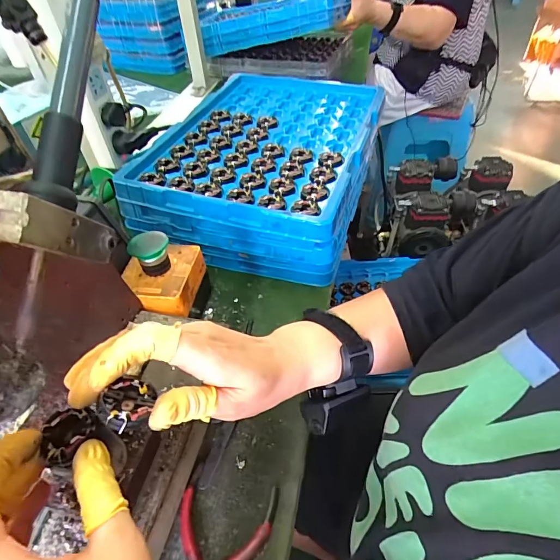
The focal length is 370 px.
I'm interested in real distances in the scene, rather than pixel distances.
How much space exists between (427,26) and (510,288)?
3.560 ft

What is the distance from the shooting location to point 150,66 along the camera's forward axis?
102.3 centimetres

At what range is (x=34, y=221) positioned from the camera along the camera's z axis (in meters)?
0.154

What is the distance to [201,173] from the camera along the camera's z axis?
0.468 metres

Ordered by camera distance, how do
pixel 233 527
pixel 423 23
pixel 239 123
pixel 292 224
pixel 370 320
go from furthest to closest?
pixel 423 23, pixel 239 123, pixel 292 224, pixel 370 320, pixel 233 527

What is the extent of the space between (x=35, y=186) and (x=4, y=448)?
0.405ft

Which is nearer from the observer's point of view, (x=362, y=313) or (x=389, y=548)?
(x=389, y=548)

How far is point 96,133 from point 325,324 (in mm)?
460

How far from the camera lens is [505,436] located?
0.639 feet

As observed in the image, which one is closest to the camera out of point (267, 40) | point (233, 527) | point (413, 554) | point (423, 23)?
point (413, 554)

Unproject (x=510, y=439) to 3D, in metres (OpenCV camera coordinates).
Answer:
(0.119, 0.082, 0.192)

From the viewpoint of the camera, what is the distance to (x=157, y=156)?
19.24 inches

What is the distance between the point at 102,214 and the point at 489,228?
1.148 feet

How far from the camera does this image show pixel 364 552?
274 millimetres

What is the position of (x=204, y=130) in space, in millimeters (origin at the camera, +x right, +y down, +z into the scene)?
(-111, -220, 548)

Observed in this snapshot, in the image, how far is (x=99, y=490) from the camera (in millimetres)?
185

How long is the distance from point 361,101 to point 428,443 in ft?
1.791

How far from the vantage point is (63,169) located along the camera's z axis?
178 millimetres

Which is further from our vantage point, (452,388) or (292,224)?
(292,224)

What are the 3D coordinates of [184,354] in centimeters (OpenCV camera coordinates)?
(-5.6, 4.4, 22.1)

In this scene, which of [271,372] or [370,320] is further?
[370,320]

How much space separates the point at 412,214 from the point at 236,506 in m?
0.762

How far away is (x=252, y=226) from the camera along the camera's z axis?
16.08 inches
